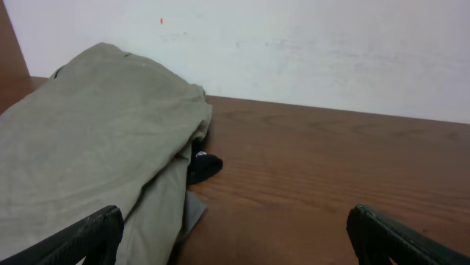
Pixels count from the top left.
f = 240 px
Operator: Report the distance the shorts @ (x=95, y=146) lies ahead of the fingertips along the gripper's heading. [cm]
Robot: approximately 16.1 cm
Operator: Should you shift left or right to be lined up with the shorts @ (x=95, y=146)?
Robot: left
